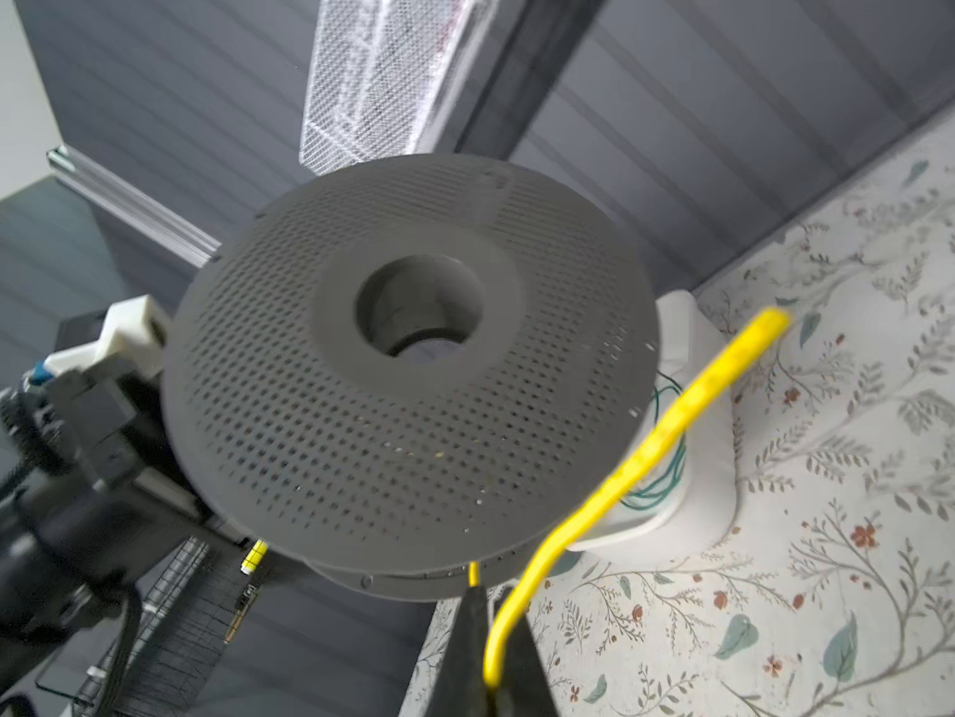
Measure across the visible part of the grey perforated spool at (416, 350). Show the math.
True size: about 18.9 cm
Edge pixels: (310, 564), (509, 165)
Size in pixels = sqrt((509 - 310)^2 + (564 - 165)^2) = 446 px
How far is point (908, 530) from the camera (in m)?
0.224
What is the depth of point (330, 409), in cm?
15.4
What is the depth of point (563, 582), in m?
0.453
